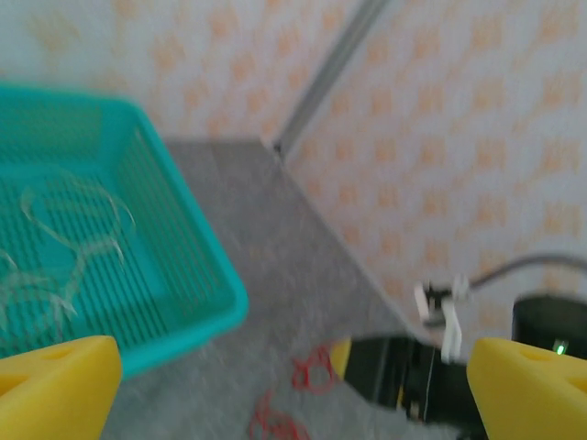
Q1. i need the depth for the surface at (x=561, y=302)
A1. around 10.3 inches

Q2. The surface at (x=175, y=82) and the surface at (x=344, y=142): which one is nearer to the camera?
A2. the surface at (x=175, y=82)

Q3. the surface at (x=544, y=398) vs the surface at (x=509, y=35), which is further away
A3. the surface at (x=509, y=35)

